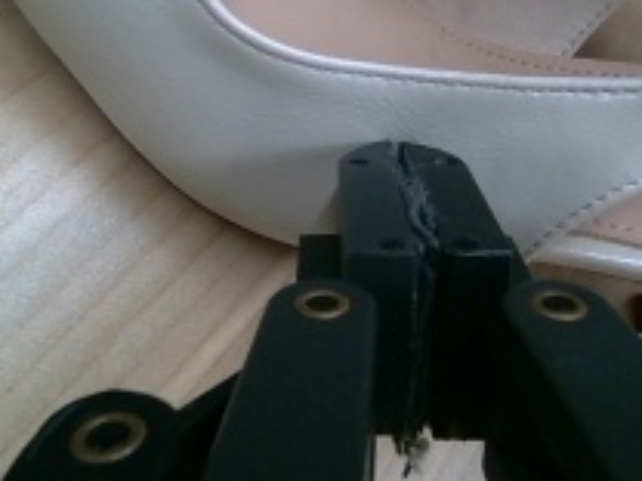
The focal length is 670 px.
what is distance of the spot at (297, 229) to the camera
10.7 cm

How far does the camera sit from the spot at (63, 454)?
5.5 cm

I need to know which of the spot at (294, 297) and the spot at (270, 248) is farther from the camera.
the spot at (270, 248)

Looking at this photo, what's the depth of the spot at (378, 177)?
8.7 cm

